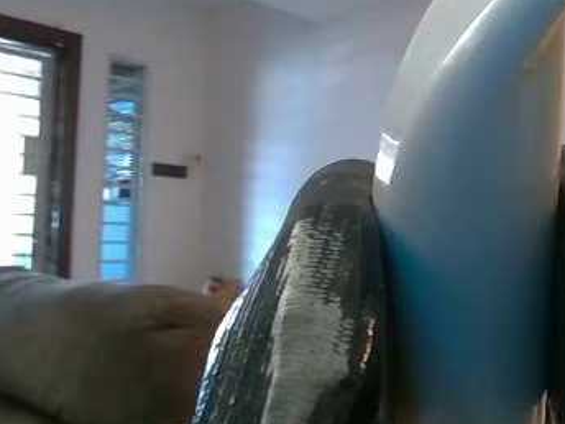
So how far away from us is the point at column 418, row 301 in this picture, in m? Depth: 0.076 metres.
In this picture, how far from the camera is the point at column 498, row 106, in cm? Approximately 6.3 centimetres.
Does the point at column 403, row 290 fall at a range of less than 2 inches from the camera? Nope
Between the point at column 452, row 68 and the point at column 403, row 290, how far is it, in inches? approx 1.0 inches
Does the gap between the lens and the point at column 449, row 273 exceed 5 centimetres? Yep
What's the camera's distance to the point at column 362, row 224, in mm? The camera is 73 millimetres from the point at column 362, row 224.
